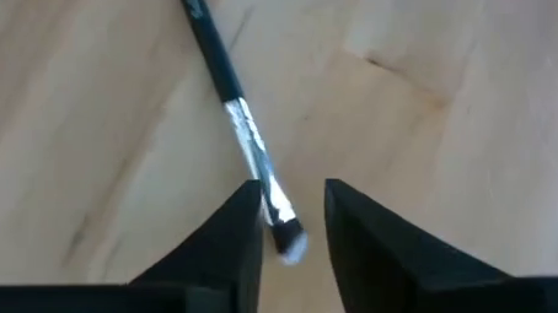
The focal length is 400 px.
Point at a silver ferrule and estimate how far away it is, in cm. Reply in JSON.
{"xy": [279, 210], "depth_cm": 12.6}
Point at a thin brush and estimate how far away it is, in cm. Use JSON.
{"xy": [290, 237], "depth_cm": 12.5}
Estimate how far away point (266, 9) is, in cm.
13.8
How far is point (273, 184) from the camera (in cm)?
12.7
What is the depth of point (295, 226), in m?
0.125
